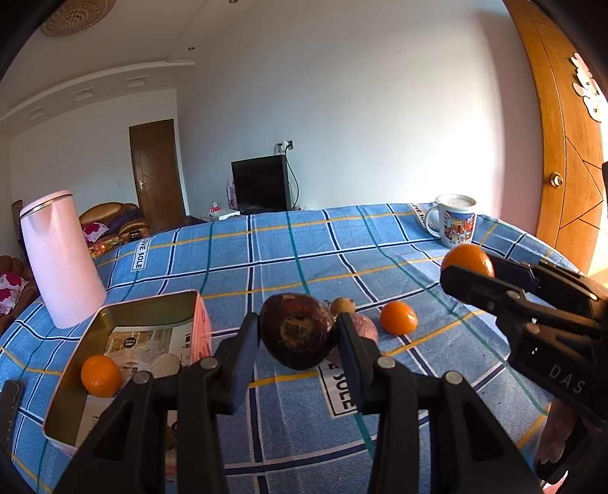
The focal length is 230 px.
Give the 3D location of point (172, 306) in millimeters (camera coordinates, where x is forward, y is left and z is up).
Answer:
(246, 150, -55)

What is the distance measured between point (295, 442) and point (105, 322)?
10.42 inches

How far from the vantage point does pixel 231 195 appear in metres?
2.372

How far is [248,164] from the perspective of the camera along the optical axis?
72.44 inches

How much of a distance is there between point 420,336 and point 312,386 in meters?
0.124

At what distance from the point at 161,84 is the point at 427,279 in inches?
185.00

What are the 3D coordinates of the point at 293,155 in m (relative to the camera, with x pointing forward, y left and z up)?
(1.670, 0.028, 0.807)

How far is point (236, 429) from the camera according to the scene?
0.138m

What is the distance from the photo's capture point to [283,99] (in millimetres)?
1525

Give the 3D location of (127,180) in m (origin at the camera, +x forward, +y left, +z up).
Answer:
(3.080, 2.978, 1.394)

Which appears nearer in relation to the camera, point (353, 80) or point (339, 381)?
point (339, 381)

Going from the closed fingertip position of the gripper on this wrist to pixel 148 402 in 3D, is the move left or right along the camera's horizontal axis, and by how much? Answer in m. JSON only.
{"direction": "left", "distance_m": 0.048}

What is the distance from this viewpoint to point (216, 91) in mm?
2150

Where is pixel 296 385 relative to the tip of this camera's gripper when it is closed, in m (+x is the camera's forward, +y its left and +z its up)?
(0.046, 0.001, -0.071)

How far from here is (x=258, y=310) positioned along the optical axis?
277 mm

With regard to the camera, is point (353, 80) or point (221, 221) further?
point (353, 80)

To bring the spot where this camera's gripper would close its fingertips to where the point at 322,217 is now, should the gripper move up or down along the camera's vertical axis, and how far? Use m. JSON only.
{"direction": "up", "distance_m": 0.121}

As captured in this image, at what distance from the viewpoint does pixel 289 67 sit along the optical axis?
134.0 cm

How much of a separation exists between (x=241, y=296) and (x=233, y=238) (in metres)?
0.153

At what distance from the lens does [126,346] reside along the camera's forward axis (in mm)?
212

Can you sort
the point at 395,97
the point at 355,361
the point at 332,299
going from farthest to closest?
the point at 395,97 → the point at 332,299 → the point at 355,361

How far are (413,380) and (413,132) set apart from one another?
1.297m

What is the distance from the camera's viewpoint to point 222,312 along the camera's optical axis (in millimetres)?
280

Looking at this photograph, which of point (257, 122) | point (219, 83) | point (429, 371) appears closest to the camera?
point (429, 371)

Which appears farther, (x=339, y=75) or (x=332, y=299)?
(x=339, y=75)

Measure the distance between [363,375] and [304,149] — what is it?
172.4 cm

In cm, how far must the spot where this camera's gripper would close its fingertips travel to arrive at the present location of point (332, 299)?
16.9
